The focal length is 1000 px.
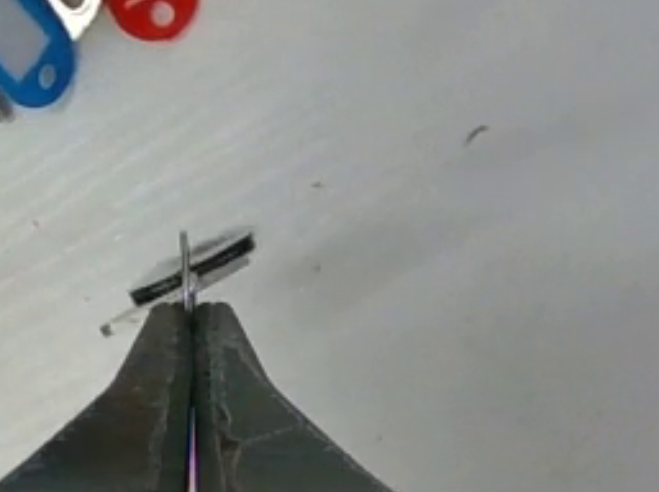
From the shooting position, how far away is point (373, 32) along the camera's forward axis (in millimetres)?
243

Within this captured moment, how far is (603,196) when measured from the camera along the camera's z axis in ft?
0.816

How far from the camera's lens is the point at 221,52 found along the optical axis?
0.796 feet

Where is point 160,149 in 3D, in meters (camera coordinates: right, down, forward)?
(-0.042, -0.024, 0.246)

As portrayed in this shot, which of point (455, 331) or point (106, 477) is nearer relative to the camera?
point (106, 477)

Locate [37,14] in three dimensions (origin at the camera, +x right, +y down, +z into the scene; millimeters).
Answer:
(-68, -54, 226)

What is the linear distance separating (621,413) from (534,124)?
7.4cm

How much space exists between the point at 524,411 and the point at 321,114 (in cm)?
8.9

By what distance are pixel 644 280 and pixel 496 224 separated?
3.8cm

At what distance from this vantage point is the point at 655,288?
0.827ft

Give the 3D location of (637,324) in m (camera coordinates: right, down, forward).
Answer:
(0.074, 0.019, 0.253)

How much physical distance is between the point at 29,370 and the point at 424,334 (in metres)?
0.101

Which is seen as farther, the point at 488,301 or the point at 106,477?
the point at 488,301

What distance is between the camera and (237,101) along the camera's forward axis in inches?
9.62

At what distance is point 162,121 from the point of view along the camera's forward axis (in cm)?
24.5

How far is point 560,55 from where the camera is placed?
0.244m

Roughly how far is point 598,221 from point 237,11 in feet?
0.331

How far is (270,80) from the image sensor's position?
0.800 ft

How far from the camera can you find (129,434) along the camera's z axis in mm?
92

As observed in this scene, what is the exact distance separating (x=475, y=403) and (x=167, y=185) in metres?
0.094
